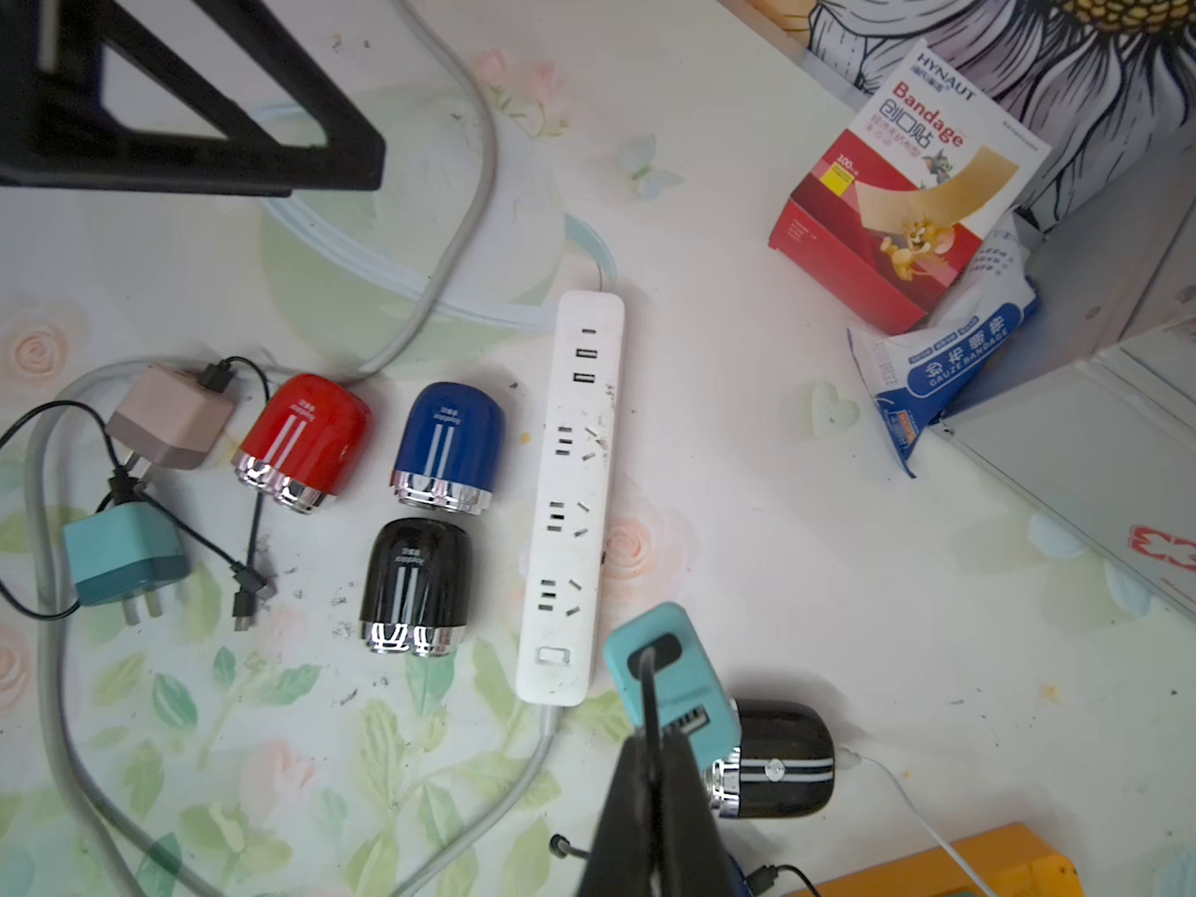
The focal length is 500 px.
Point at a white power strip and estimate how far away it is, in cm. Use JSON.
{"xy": [573, 496], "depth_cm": 28.9}
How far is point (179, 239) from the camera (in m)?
0.326
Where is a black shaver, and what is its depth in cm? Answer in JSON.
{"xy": [777, 756], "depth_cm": 27.0}
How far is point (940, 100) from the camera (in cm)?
30.2
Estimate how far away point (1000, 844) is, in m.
0.286
